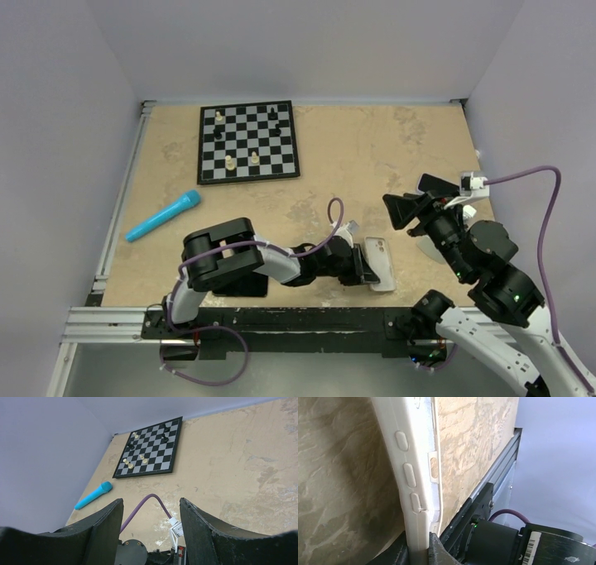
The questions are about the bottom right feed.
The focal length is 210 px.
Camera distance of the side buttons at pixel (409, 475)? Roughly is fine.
3 inches

